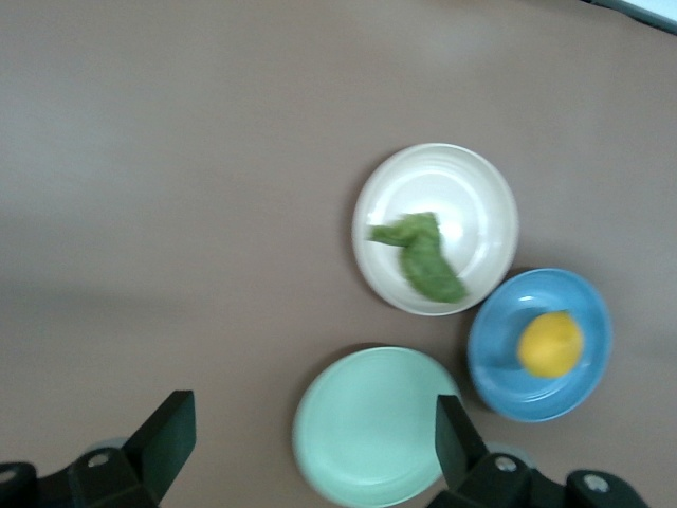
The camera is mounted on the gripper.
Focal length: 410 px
How far does the lettuce sit to either side of the jaws?
Measured sideways from the fingers, the position of the lettuce is 4.0 inches right.

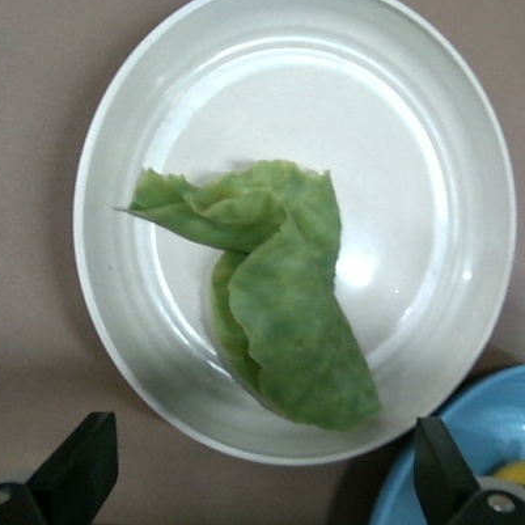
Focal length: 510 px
How far does the beige plate seen at (426, 126) sit to either side of the jaws?
Measured sideways from the fingers, the position of the beige plate seen at (426, 126) is 2.8 inches right.

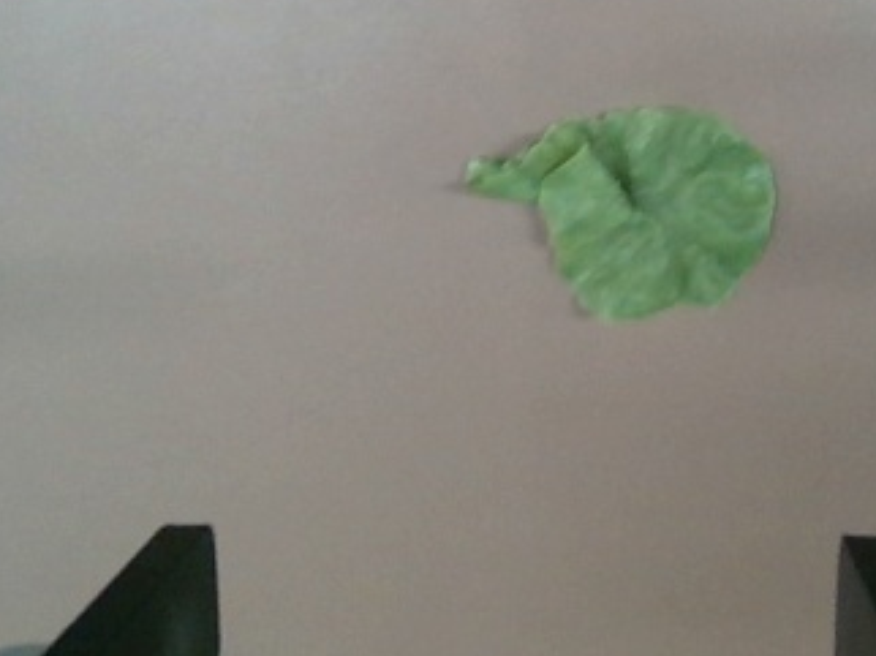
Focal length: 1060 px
How far does the lettuce sit to either side of the jaws?
Measured sideways from the fingers, the position of the lettuce is 1.3 inches right.

